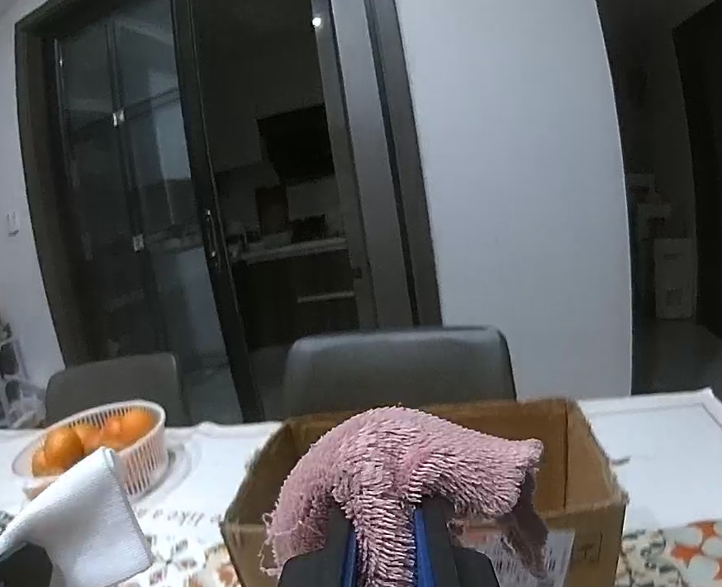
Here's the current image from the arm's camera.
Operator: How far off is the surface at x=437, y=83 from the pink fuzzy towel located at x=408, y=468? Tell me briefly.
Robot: 1.43 m or so.
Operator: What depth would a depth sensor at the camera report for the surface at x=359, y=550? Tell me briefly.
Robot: Roughly 0.10 m.
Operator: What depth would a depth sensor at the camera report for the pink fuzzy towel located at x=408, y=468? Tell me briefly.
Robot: Close to 0.11 m.
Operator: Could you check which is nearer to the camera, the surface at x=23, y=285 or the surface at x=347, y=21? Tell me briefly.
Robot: The surface at x=347, y=21, it seems.
